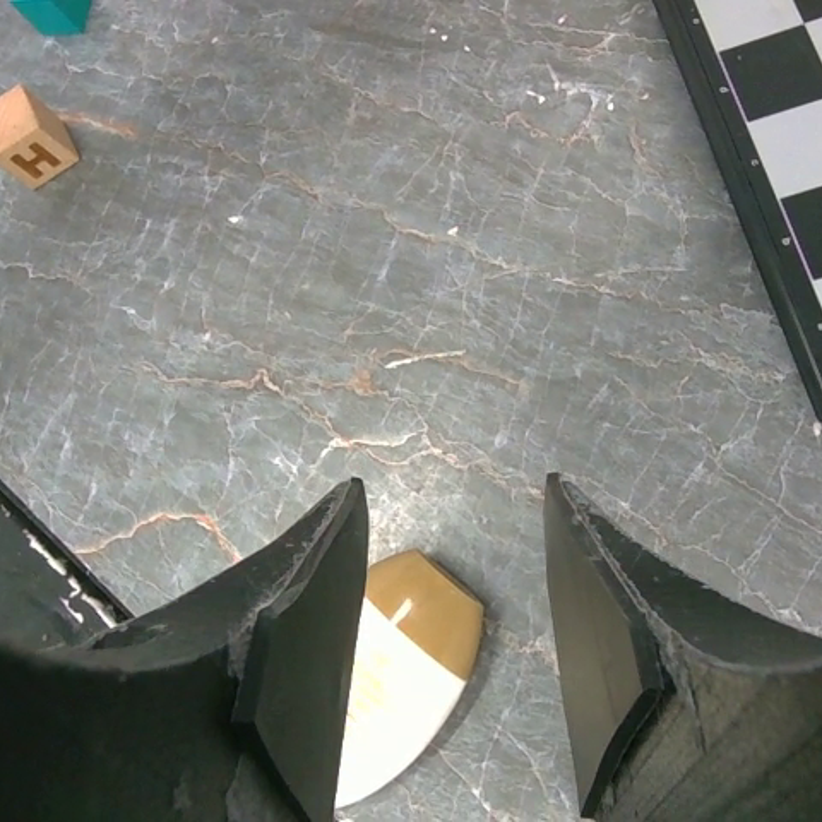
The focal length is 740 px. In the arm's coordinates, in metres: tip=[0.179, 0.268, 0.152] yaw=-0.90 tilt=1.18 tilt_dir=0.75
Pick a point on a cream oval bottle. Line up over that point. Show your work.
Cream oval bottle: pixel (422, 617)
Spot straight below the gripper: (526, 560)
Gap right in the picture ≈ -0.035 m
Gap up in the picture ≈ -0.022 m
Picture right, in the arm's axes = (cos(yaw), sin(yaw)) = (cos(-0.90), sin(-0.90)) = (0.622, -0.783)
Picture up, in the arm's axes = (-sin(yaw), cos(yaw)) = (0.783, 0.622)
Move = gap right × picture right + gap up × picture up = -0.035 × (0.622, -0.783) + (-0.022) × (0.783, 0.622) = (-0.039, 0.014) m
Goal = tip + move = (0.179, 0.268) + (-0.039, 0.014) = (0.140, 0.282) m
Distance to move = √((-0.039)² + 0.014²) = 0.041 m
Lined up already (within 0.02 m)? 0.041 ≥ 0.02, so no
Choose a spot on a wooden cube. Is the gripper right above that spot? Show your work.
Wooden cube: pixel (24, 137)
Spot straight below the gripper: (526, 560)
Gap right in the picture ≈ -0.228 m
Gap up in the picture ≈ 0.197 m
Picture right, in the arm's axes = (cos(yaw), sin(yaw)) = (cos(-0.90), sin(-0.90)) = (0.622, -0.783)
Picture up, in the arm's axes = (-sin(yaw), cos(yaw)) = (0.783, 0.622)
Move = gap right × picture right + gap up × picture up = -0.228 × (0.622, -0.783) + 0.197 × (0.783, 0.622) = (0.012, 0.301) m
Goal = tip + move = (0.179, 0.268) + (0.012, 0.301) = (0.191, 0.569) m
Distance to move = √(0.012² + 0.301²) = 0.301 m
Lined up (within 0.02 m)? 0.301 ≥ 0.02, so no
